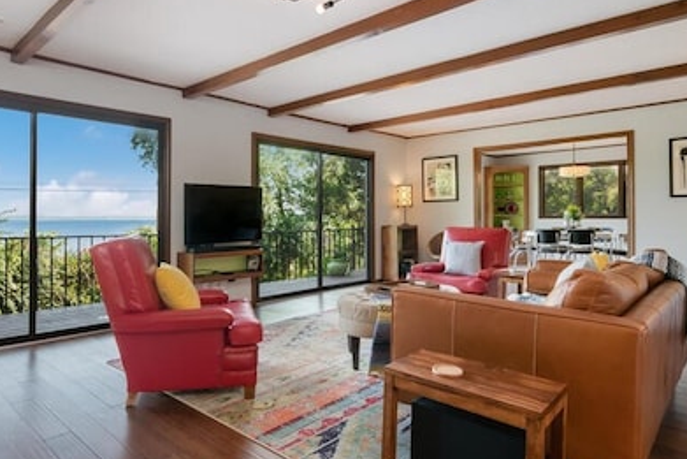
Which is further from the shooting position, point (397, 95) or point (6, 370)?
point (397, 95)

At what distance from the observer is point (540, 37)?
3.86 metres

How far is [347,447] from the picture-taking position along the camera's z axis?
228 cm

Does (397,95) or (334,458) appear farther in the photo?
(397,95)

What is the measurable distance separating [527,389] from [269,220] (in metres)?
4.96

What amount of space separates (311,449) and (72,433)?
1.23 m

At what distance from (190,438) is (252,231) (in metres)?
3.33

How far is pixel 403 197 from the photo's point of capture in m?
8.07

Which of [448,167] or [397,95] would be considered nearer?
[397,95]

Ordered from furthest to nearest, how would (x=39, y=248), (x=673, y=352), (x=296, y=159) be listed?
(x=296, y=159), (x=39, y=248), (x=673, y=352)

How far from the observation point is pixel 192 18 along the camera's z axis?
3090 millimetres

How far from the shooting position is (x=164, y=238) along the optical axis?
4.61 meters

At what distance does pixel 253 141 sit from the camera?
5.65 meters

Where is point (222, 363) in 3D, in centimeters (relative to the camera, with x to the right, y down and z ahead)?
(-75, 80, 270)

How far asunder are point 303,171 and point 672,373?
4.92 m

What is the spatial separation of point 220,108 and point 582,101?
4427mm

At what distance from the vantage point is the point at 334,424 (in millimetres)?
2512

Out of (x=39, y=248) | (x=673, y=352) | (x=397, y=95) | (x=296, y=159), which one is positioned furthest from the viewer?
(x=296, y=159)

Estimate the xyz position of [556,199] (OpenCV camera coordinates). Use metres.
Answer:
(4.21, -0.64, 10.17)

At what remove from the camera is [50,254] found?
14.2 ft

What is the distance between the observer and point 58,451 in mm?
2029

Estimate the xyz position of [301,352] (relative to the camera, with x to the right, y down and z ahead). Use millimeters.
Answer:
(-377, 994, 3741)

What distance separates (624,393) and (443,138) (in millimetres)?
6596
